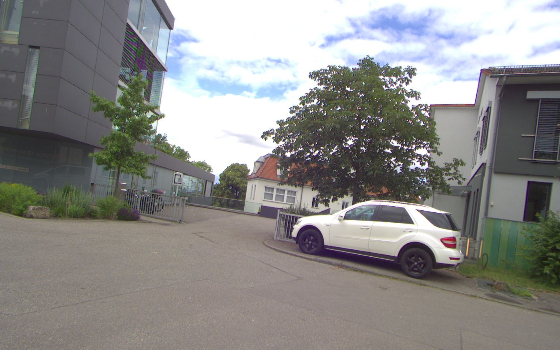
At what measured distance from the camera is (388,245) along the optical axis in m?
8.70

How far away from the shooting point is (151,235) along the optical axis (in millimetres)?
9504

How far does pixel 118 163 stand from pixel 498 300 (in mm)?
12202

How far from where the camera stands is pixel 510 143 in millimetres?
14469

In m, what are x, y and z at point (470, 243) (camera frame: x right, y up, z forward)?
(8.27, -2.87, 14.70)

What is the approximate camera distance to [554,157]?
13868 millimetres

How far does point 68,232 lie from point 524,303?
34.6 ft

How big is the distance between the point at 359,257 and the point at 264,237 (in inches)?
165

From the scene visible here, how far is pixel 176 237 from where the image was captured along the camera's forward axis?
10.1 meters

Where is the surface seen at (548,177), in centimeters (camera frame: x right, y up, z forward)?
(1081, -13, 1386)

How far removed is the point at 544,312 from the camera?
22.2ft

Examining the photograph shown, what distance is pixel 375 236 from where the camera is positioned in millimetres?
8907

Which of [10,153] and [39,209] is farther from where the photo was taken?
[10,153]

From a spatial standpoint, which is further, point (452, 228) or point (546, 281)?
point (546, 281)

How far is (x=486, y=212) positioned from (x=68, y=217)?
1615cm

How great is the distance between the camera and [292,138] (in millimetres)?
14526

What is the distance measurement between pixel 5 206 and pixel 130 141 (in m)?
4.19

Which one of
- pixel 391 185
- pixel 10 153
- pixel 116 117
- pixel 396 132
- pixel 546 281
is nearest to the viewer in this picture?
pixel 546 281

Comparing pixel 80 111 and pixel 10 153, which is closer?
pixel 80 111

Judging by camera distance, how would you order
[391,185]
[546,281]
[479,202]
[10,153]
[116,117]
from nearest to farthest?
[546,281] → [116,117] → [391,185] → [479,202] → [10,153]

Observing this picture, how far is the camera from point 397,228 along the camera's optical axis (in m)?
8.71

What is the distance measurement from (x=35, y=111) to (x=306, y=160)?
10881mm

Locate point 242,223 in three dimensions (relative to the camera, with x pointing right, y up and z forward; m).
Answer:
(-2.20, -2.75, 19.48)
